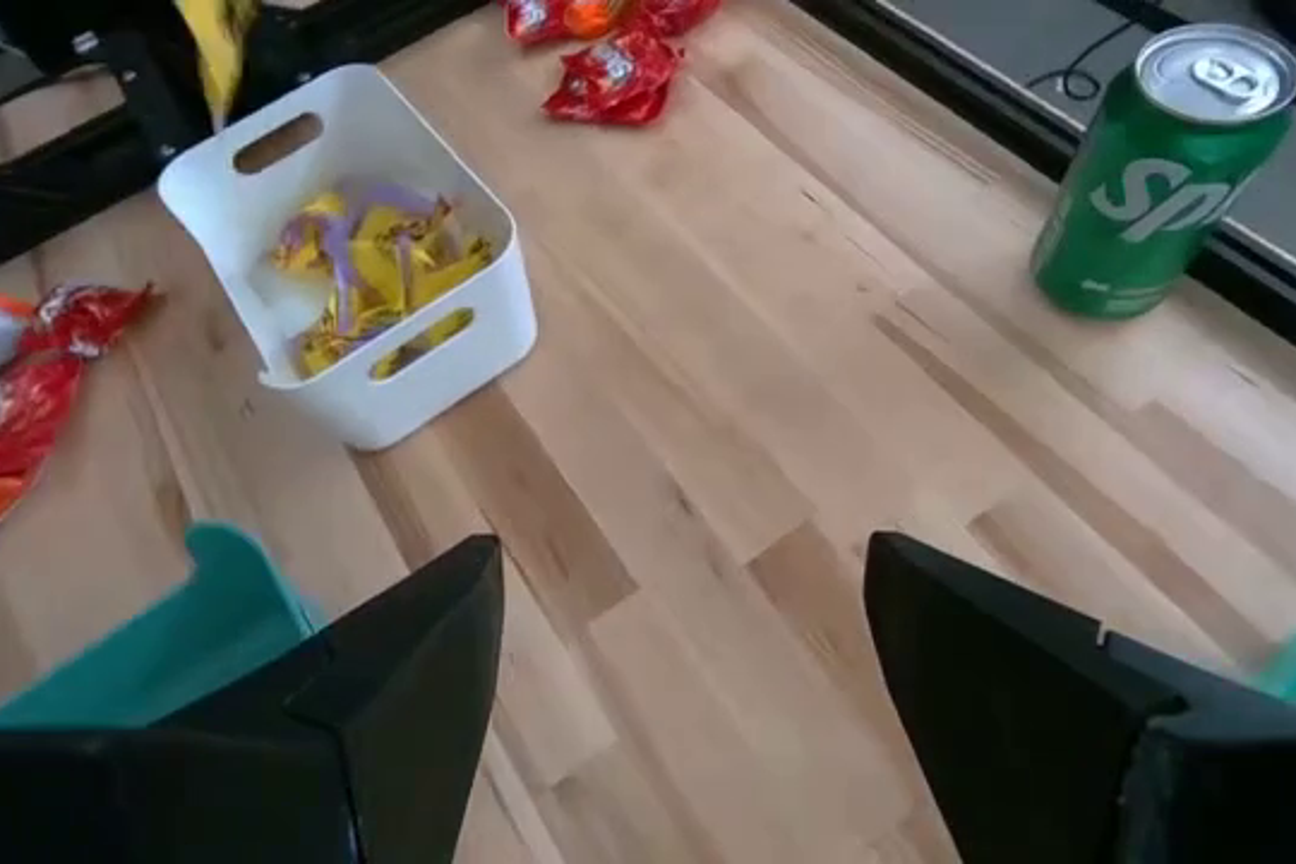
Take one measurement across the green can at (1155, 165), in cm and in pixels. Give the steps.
True span ≈ 6.4 cm
Edge pixels: (1095, 120), (1221, 215)
Span in the image = √((1221 − 1095)² + (215 − 120)²) = 158 px
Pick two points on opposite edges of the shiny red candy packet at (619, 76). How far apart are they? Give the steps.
True span ≈ 7.2 cm
Edge pixels: (565, 72), (670, 80)
Span in the image = √((670 − 565)² + (80 − 72)²) = 105 px
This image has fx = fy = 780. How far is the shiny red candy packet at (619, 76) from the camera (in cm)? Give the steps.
Distance = focal length × true span ÷ span in the image = 780 × 7.2 ÷ 105 = 53.5 cm
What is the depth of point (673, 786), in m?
0.318
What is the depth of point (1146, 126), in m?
0.298
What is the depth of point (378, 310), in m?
0.413
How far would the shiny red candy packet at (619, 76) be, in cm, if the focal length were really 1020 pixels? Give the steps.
Distance = focal length × true span ÷ span in the image = 1020 × 7.2 ÷ 105 = 69.9 cm
